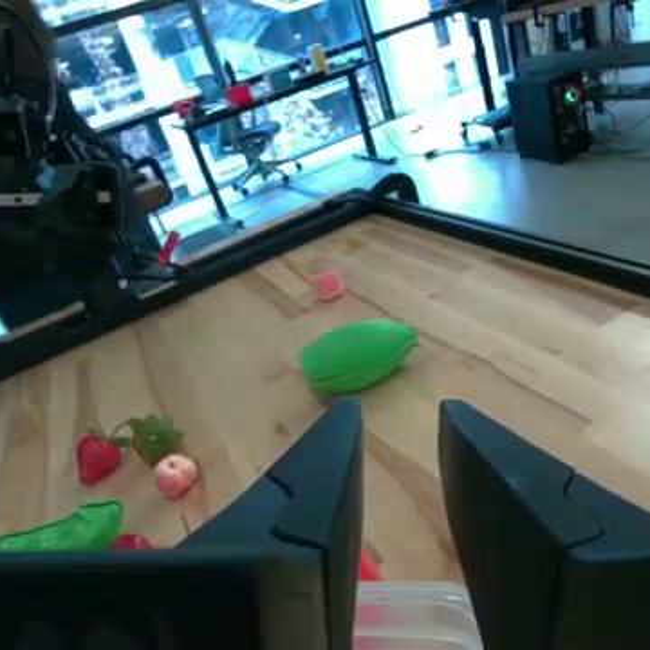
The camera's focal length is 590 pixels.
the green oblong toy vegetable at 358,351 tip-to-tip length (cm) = 8.8
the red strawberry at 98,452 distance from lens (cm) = 44.7
